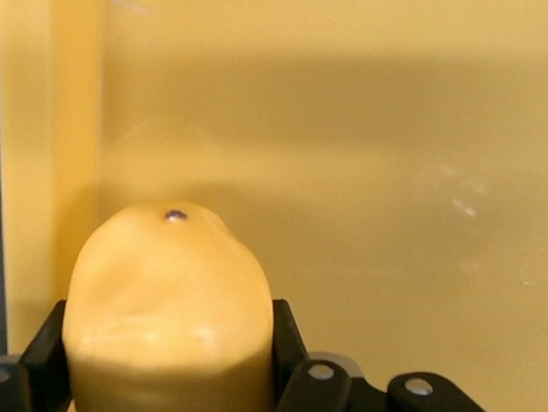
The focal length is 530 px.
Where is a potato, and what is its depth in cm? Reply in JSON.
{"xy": [166, 343], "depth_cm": 12.2}
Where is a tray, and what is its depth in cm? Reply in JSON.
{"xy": [381, 130], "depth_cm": 18.3}
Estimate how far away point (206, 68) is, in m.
0.170
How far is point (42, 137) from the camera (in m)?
0.149
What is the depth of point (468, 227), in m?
0.199
